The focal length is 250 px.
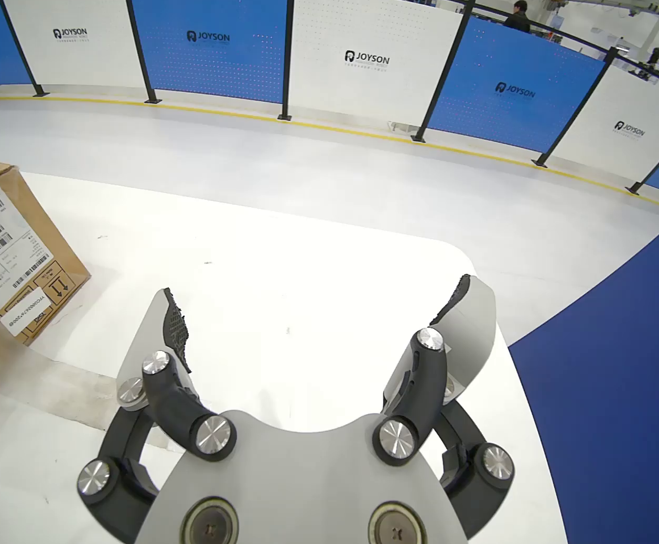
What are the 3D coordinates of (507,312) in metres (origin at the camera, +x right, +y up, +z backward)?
(0.894, -0.209, -1.299)

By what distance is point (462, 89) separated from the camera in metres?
2.296

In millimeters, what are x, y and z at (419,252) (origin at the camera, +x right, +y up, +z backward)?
(152, 33, -451)

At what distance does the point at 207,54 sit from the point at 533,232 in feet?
10.228

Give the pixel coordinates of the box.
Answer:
[24,258]

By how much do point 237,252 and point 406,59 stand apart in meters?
2.670

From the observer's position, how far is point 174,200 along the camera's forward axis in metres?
0.431

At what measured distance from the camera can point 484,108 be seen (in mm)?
2407

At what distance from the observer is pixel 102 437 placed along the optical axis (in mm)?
214

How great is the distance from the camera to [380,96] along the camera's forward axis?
235.0 centimetres

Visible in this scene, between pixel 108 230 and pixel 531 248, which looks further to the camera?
pixel 531 248

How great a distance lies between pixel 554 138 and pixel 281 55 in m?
2.911

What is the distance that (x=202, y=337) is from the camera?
0.963 ft

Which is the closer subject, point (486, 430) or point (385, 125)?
point (486, 430)

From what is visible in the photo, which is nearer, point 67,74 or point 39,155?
point 39,155

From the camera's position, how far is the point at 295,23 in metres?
1.948

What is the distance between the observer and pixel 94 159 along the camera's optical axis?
1609mm

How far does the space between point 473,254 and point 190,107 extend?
288.9cm
